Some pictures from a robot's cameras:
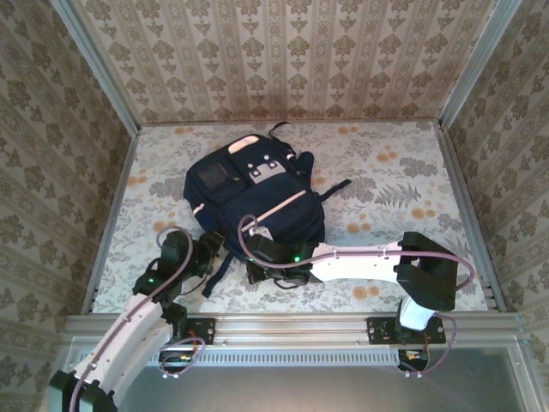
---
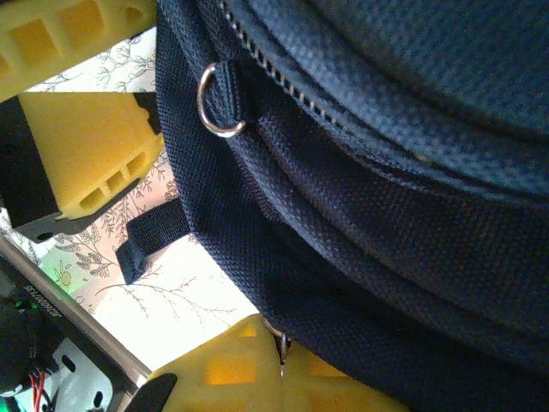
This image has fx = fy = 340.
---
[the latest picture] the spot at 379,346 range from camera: 2.3 inches
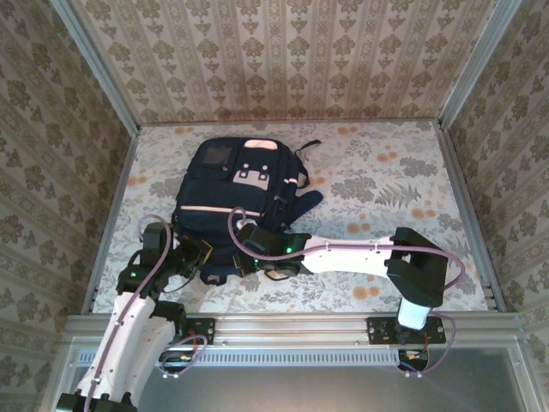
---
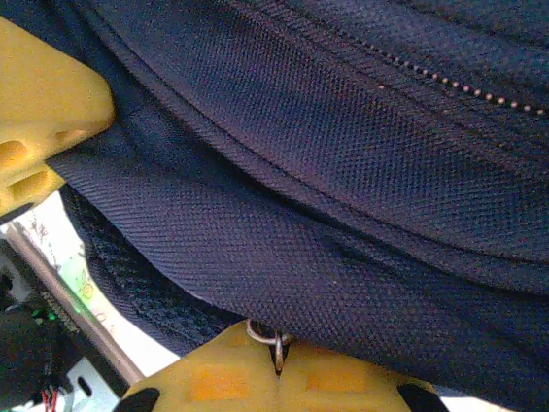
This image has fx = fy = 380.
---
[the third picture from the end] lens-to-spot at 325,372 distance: 2.5 inches
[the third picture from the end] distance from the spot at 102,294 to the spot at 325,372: 8.5 inches
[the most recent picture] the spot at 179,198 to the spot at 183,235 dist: 0.3 inches
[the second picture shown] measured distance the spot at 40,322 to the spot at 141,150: 7.4 inches
